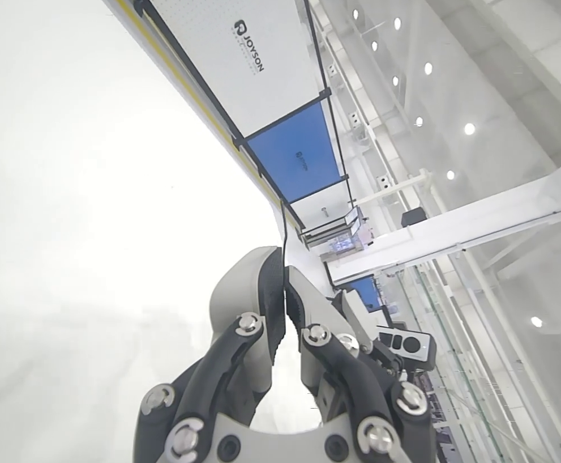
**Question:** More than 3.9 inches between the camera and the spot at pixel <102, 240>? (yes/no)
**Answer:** yes

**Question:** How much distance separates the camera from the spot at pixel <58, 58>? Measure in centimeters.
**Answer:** 21 centimeters

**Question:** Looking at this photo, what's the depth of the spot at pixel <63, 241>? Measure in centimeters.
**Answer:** 16 centimeters

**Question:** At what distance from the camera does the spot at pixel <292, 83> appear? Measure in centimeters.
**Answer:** 180 centimeters

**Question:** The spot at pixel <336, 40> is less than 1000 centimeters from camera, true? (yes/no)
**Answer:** yes

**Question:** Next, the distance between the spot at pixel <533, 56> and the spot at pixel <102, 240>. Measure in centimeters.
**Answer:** 371 centimeters

